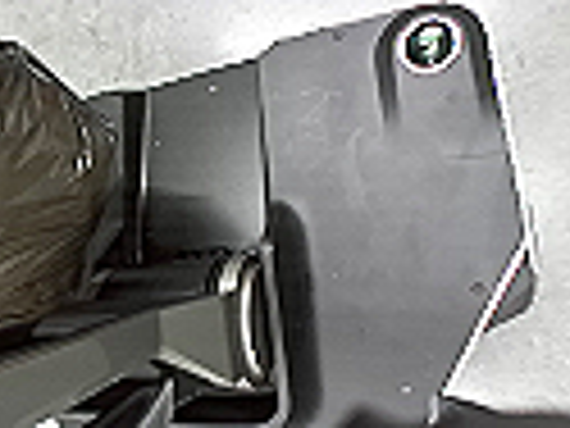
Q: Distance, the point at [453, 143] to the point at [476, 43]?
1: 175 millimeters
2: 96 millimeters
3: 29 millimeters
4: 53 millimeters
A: 2
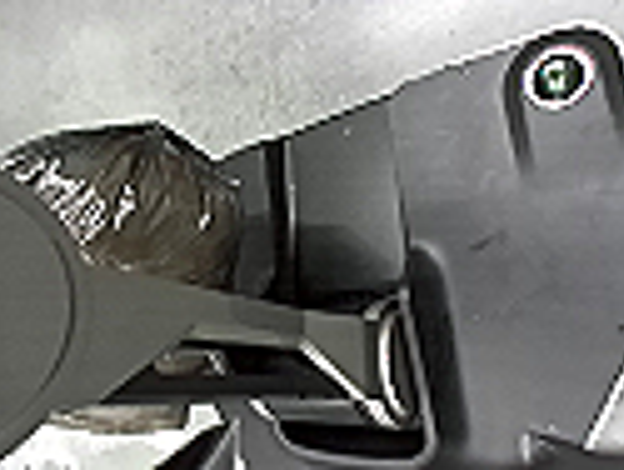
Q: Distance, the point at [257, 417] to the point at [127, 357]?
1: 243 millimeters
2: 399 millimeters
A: 2
